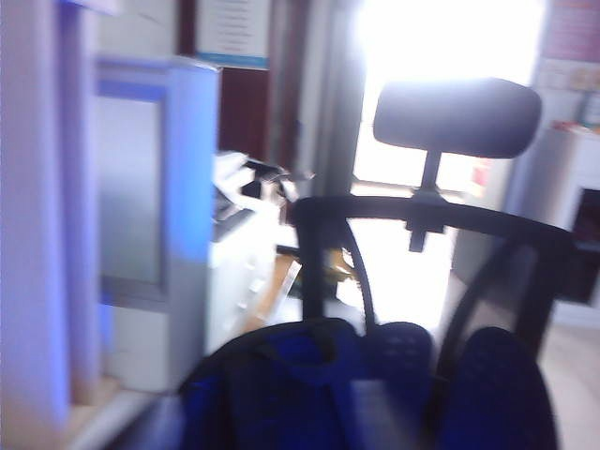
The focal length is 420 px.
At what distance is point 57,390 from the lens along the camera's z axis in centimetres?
46.6

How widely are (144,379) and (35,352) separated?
174 millimetres

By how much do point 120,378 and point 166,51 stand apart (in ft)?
6.633

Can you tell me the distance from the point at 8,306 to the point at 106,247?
0.131 meters

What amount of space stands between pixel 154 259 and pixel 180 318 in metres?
0.086

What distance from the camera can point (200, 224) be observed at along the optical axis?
53.4 cm

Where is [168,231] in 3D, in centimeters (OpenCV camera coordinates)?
(-17.4, 0.6, 53.2)

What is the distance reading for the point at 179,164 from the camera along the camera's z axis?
0.506m

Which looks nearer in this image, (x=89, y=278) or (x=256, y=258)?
(x=89, y=278)

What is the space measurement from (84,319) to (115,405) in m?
0.137

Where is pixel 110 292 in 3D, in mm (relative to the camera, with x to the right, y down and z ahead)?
(-261, 88, 564)

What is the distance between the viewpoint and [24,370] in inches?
18.15

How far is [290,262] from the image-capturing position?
1213 millimetres

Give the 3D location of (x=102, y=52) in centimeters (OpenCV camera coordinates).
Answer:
(-23.7, -20.0, 49.4)

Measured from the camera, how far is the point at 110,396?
0.576 m

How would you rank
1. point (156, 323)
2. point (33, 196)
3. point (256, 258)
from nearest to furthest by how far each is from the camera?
point (33, 196) → point (156, 323) → point (256, 258)

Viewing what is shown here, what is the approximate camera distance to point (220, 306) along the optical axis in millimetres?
720

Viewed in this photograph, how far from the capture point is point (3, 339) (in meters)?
0.456

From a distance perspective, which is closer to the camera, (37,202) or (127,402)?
(37,202)

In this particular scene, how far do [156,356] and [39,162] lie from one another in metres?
0.302

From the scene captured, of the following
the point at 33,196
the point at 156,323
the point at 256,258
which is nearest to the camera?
the point at 33,196

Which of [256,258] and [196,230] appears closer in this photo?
[196,230]

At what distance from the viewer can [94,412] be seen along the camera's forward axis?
54.4 centimetres
